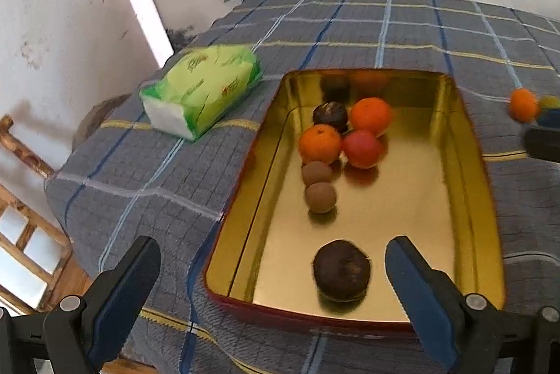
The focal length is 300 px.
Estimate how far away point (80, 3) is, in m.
0.75
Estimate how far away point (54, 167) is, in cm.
77.9
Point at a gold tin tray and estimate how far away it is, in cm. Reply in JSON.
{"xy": [428, 191], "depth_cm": 22.8}
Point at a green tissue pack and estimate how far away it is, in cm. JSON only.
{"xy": [210, 78], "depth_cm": 33.5}
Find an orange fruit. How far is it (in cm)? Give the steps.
Position in the image: (319, 142)
Edges: (298, 143), (341, 144)
Span in pixels = √((341 − 298)² + (144 − 143)²) = 43 px
True span ≈ 3.7 cm
Distance = focal length × true span ÷ span in pixels = 300 × 3.7 ÷ 43 = 25.8 cm
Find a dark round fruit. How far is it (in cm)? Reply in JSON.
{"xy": [341, 267], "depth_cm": 17.2}
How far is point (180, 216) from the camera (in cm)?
24.6
